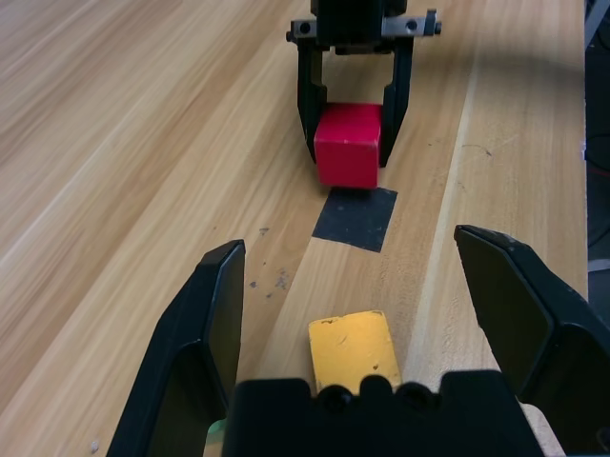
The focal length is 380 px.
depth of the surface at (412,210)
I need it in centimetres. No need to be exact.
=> 27 centimetres.
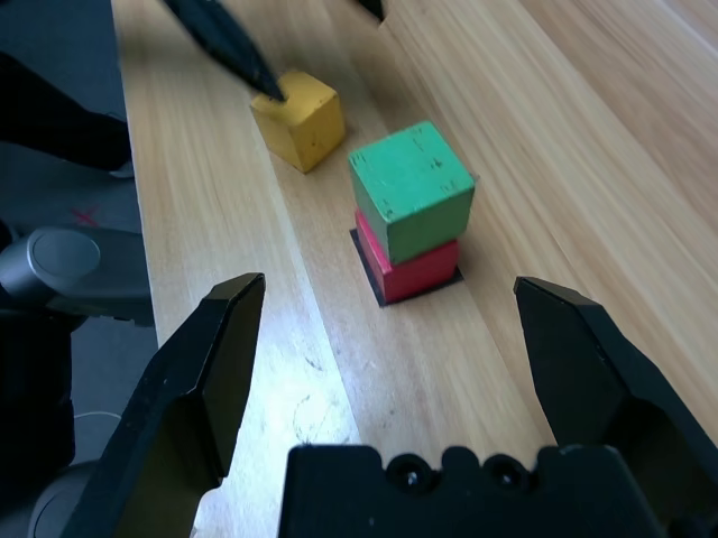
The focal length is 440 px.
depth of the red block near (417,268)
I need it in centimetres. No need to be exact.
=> 22 centimetres.
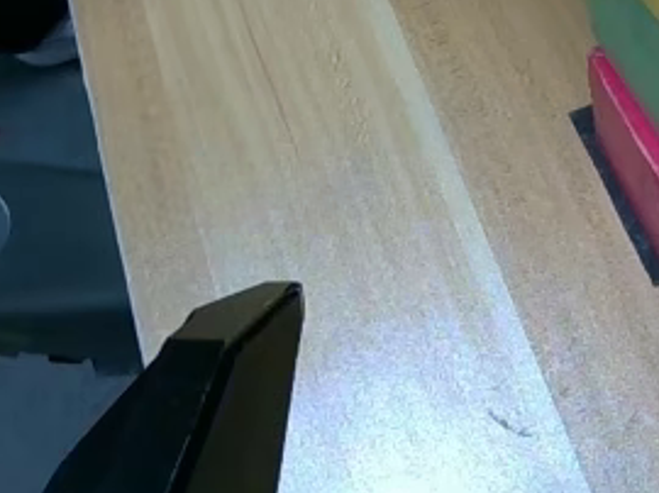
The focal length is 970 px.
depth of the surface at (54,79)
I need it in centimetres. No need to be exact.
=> 133 centimetres.
